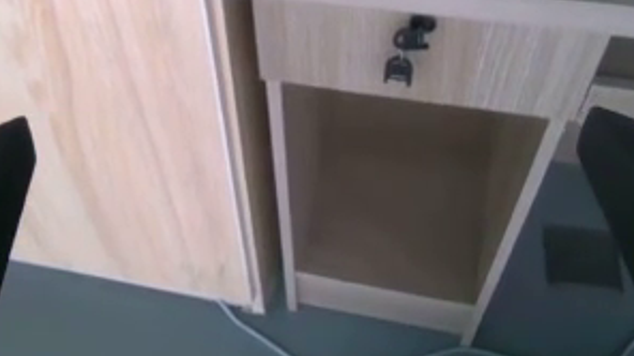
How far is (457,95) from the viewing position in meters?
0.625

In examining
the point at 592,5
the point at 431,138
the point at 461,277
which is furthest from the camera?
the point at 431,138

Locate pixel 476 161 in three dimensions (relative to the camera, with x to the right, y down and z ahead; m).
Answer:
(0.241, -0.025, 1.110)

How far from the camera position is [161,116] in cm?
69.1

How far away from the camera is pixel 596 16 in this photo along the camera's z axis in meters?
0.519

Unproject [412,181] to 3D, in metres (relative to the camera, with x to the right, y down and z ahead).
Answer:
(0.142, 0.005, 1.088)

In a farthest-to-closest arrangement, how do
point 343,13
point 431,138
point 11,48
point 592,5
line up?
point 431,138
point 11,48
point 343,13
point 592,5

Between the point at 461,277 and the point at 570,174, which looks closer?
the point at 461,277

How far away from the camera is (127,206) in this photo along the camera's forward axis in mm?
846

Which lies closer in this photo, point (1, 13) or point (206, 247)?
point (1, 13)

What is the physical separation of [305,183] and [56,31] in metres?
0.411

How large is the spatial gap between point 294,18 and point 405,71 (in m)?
0.100

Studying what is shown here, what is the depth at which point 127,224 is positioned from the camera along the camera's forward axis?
0.876 meters

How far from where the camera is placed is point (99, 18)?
596mm

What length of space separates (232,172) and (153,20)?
21.5 centimetres

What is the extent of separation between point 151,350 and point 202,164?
43.8 cm

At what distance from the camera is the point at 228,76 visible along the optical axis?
25.04 inches

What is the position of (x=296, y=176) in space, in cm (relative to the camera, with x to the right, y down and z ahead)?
(-2.5, -0.1, 84.5)

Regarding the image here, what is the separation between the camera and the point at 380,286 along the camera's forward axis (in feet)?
3.235

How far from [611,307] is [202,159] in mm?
704

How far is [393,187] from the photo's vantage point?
1.080 m

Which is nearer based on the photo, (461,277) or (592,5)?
(592,5)

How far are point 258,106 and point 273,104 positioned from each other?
0.169ft
